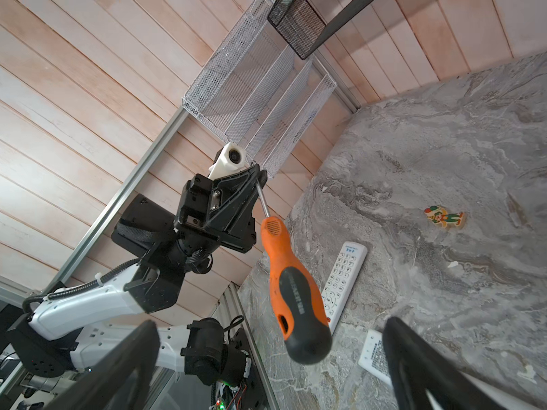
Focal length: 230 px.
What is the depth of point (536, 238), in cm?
25.7
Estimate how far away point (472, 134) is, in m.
0.391
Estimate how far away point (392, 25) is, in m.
0.539
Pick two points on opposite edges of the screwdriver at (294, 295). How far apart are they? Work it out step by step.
Physical span ≈ 9.8 cm
Endpoints: (271, 216), (315, 363)
Span in pixels = √((315 - 271)² + (363 - 216)²) = 153 px
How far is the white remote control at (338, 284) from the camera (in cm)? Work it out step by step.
Physical span ≈ 4.5 cm
Endpoints: (327, 280), (350, 290)
Span in pixels = √((350 - 327)² + (290 - 280)²) = 25 px
Distance from the camera = focal length · physical span / span in pixels = 230 · 4.5 / 25 = 41.4 cm
